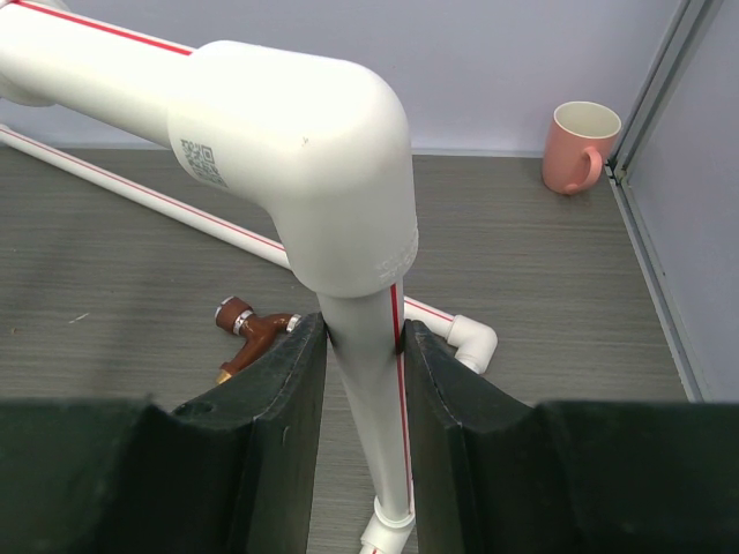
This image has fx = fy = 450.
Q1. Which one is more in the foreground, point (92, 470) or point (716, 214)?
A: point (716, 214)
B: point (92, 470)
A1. B

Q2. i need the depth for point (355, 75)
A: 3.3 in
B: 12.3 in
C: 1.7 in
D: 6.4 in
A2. A

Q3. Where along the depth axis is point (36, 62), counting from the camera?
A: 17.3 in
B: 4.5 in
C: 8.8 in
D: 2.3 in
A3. B

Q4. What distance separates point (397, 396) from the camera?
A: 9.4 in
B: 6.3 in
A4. B

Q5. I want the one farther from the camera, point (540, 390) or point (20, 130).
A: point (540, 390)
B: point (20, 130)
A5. B

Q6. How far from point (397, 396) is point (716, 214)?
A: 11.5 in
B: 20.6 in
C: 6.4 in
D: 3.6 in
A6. B

